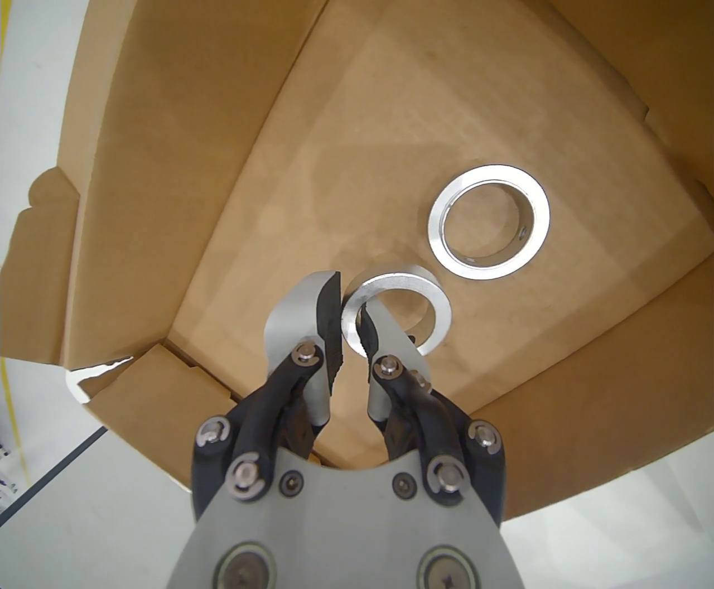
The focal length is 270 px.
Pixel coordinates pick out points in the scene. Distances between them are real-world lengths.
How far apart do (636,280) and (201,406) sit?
0.281 m

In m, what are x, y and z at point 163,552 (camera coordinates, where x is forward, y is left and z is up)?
(0.436, 0.334, -0.457)

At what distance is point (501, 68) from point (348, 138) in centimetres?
6.8

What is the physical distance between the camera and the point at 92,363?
0.182 m

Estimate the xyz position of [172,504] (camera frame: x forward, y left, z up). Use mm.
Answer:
(498, 349, -408)

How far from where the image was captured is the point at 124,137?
97 millimetres

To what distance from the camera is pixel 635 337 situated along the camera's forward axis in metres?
0.115

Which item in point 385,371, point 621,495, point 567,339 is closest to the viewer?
point 385,371

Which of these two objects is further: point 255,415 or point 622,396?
point 622,396

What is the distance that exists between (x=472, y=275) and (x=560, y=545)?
0.903 feet

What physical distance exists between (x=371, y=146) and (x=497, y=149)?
0.182 ft

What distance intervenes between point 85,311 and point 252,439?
15.4 cm

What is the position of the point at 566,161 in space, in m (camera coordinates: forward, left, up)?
(0.106, -0.092, 0.058)

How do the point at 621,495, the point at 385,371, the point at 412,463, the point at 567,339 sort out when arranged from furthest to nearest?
1. the point at 621,495
2. the point at 567,339
3. the point at 385,371
4. the point at 412,463

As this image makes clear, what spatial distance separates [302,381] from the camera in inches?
3.16

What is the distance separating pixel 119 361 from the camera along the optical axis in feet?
0.657

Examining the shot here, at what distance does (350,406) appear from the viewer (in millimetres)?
193

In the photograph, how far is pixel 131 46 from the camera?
7.7cm

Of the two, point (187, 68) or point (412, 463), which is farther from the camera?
point (187, 68)

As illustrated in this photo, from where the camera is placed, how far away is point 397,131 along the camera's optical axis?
120mm

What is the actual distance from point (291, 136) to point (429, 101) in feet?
0.220

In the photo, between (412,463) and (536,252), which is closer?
(412,463)

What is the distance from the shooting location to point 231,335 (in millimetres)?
198
